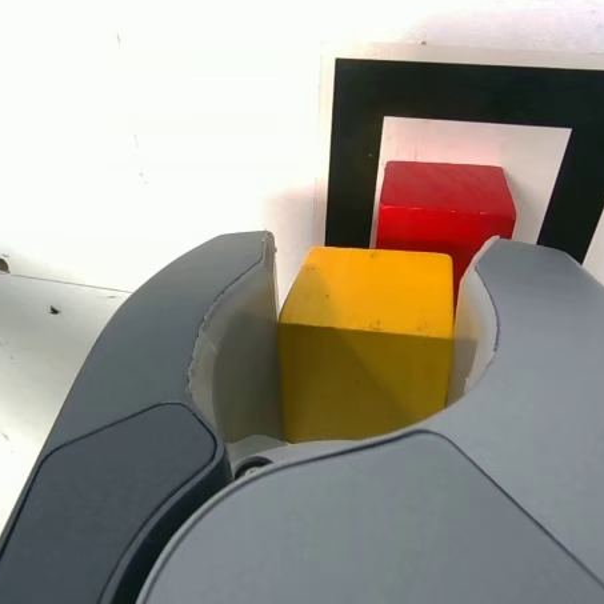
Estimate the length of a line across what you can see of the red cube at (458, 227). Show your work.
Physical size ≈ 3.9 cm
Endpoints: (377, 219), (513, 233)
Size in pixels = √((513 - 377)² + (233 - 219)²) = 137 px
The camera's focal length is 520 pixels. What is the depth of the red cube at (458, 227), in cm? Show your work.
Depth = focal length × physical size / size in pixels = 520 × 3.9 / 137 = 14.8 cm
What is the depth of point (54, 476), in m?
0.067
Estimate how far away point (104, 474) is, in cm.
6.6
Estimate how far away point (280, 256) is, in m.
0.221
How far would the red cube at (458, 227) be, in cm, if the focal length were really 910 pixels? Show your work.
Depth = focal length × physical size / size in pixels = 910 × 3.9 / 137 = 25.9 cm
